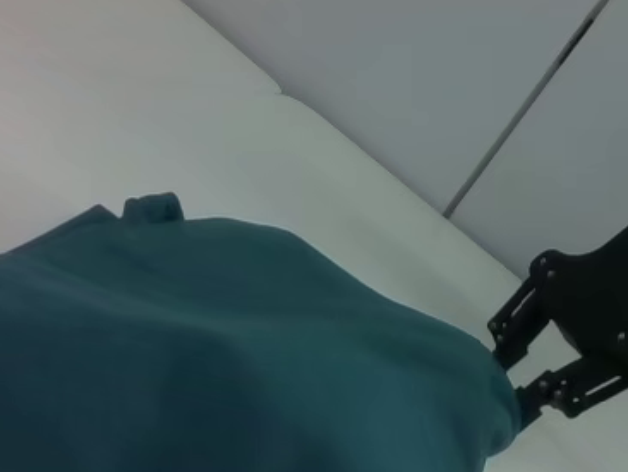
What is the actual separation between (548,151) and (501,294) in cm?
12.9

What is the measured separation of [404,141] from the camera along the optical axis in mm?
915

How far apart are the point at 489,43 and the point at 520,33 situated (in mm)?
27

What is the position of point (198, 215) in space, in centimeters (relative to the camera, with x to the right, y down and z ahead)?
(-6.5, -1.1, 59.1)

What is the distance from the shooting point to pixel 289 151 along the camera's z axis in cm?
79.6

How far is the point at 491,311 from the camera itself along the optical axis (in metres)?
0.753

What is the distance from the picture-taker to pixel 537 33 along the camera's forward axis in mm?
845

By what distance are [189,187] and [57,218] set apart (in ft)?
0.451

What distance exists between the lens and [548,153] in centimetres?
85.0

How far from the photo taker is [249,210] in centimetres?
64.5

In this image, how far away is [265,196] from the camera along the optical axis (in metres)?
0.684

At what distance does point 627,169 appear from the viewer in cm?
82.1

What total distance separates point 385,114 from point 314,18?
0.359 feet

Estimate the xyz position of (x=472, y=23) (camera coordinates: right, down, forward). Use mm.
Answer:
(131, -175, 871)

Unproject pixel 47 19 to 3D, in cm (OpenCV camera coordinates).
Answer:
(-18.0, -14.6, 72.8)

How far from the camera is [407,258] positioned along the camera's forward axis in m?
0.746

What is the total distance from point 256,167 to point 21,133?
0.204 metres

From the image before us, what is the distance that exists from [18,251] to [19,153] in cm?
11.1
